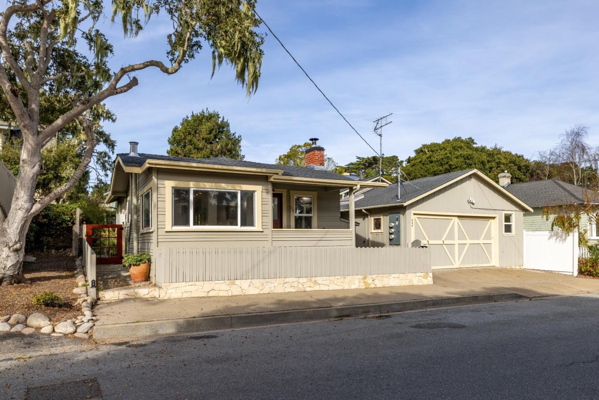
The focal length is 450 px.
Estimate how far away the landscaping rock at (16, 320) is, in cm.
783.2
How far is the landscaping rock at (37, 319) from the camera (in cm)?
783.6
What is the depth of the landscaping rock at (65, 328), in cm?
766.8
